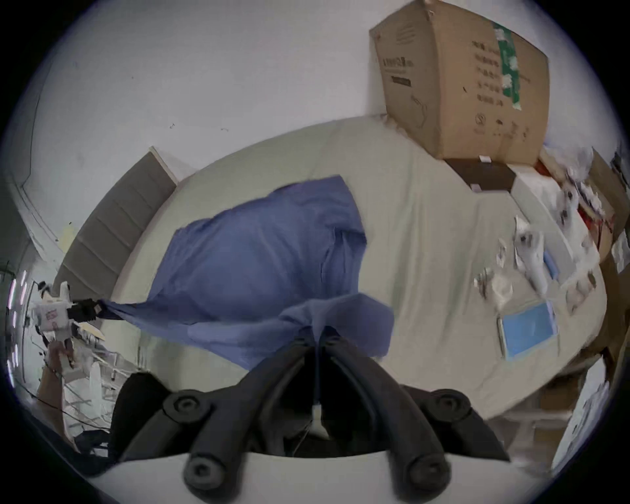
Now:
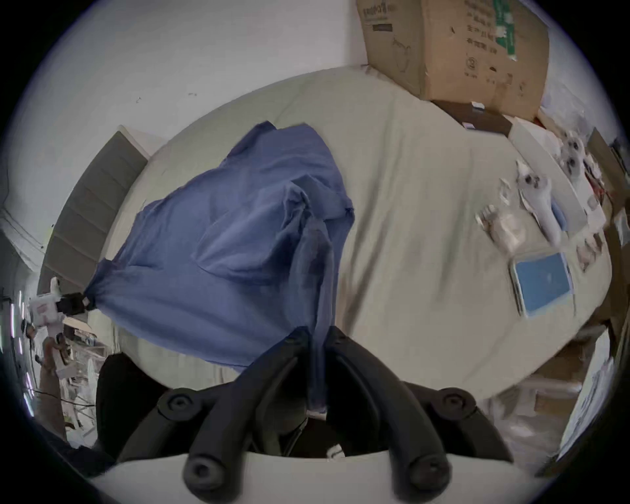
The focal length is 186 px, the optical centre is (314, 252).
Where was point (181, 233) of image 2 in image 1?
[224, 273]
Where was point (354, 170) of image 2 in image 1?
[379, 237]
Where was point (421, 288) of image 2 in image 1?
[425, 335]
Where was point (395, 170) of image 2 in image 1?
[412, 238]
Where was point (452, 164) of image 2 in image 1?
[459, 230]
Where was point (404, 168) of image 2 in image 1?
[419, 236]
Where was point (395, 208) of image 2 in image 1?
[410, 273]
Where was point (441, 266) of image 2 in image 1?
[441, 319]
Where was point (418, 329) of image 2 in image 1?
[421, 365]
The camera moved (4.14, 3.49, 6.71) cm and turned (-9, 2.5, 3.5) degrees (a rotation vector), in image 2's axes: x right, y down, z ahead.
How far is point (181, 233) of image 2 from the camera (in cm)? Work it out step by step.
Same point in image 1: (224, 273)
Lens distortion: too large to triangulate
Estimated depth: about 28.5 cm
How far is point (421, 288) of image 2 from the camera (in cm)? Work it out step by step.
Same point in image 1: (425, 335)
Lens distortion: too large to triangulate
Estimated depth: about 16.7 cm
